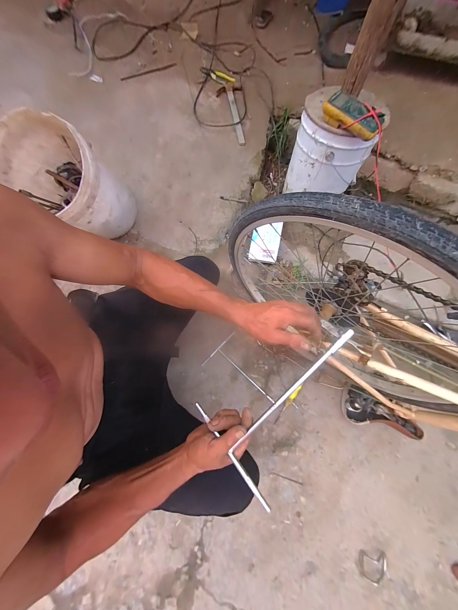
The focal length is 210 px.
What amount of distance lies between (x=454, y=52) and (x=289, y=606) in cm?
232.2

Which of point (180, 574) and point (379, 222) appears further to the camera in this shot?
point (180, 574)

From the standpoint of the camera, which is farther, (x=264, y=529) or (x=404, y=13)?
(x=404, y=13)

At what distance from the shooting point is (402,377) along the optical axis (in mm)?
391

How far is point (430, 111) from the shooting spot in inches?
47.10

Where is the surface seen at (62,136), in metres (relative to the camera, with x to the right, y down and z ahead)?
(-0.564, -0.571, 0.711)

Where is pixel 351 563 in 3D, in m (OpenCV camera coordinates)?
(0.382, 0.808, 0.656)

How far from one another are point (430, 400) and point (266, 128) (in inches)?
50.10

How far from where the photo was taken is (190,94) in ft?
3.627

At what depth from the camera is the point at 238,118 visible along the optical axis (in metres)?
1.070

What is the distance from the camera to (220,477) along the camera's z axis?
1.671 ft

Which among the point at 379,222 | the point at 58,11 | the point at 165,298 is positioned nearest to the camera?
the point at 379,222

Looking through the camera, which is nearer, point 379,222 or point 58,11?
point 379,222

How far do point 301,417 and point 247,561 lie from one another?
1.469 feet

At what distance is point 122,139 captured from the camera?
3.431 feet

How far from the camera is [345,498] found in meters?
0.698

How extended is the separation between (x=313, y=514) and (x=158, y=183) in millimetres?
1448

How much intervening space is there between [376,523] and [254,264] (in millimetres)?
1009

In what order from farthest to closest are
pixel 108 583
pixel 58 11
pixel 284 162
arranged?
1. pixel 58 11
2. pixel 284 162
3. pixel 108 583

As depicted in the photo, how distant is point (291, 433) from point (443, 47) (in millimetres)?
1882

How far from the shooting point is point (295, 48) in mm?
1118

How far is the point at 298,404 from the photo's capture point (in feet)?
2.589

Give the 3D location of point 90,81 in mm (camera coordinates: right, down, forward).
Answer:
(-751, -1212, 1137)
